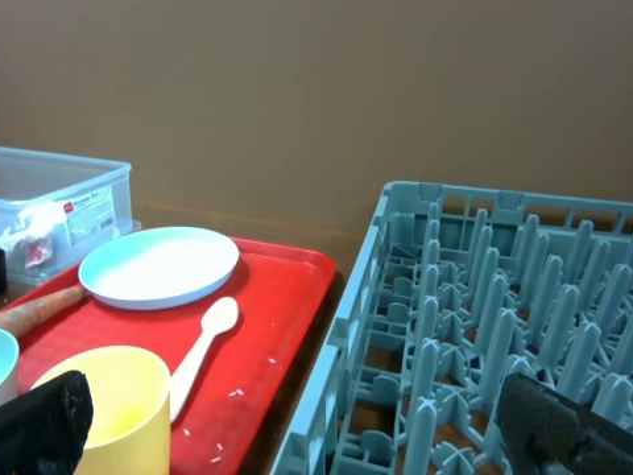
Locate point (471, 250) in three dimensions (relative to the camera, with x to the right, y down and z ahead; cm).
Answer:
(18.5, 1.5, 52.3)

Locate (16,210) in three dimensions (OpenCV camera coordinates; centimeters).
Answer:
(-32.1, -2.9, 43.8)

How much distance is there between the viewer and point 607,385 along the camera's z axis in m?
0.32

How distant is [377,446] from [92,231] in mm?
432

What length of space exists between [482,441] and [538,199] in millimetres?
316

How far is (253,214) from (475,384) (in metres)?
0.44

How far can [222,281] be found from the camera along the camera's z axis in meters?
0.48

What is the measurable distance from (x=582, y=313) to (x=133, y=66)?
69.4cm

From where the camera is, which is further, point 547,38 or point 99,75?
point 99,75

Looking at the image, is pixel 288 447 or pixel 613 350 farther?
pixel 613 350

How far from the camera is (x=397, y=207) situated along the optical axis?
551 millimetres

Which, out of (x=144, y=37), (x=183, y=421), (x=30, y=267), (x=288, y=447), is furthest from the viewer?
(x=144, y=37)

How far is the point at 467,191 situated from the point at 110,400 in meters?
0.45

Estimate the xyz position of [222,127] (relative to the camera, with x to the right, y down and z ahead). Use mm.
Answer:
(-147, -170, 655)

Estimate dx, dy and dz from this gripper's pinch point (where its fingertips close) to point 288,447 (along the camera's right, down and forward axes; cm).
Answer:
(-0.8, 6.0, 9.6)

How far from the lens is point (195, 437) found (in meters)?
0.30

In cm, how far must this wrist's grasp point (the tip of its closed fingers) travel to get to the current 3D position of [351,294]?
20.6

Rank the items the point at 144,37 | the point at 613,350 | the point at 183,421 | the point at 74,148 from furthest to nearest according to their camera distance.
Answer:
the point at 74,148, the point at 144,37, the point at 613,350, the point at 183,421

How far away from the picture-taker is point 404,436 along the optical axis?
11.92 inches

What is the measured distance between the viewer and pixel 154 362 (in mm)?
251

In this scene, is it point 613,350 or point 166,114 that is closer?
point 613,350

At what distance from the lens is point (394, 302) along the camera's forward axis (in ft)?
1.44

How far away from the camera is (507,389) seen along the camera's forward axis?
0.10 metres

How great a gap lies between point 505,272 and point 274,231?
1.044 feet

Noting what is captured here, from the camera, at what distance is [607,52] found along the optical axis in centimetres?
48.8

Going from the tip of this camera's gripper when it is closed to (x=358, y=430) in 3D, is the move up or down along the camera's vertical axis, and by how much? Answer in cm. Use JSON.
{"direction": "down", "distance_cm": 11.1}

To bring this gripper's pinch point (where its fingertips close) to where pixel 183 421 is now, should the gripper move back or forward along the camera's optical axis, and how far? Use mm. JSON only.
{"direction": "forward", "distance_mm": 219}
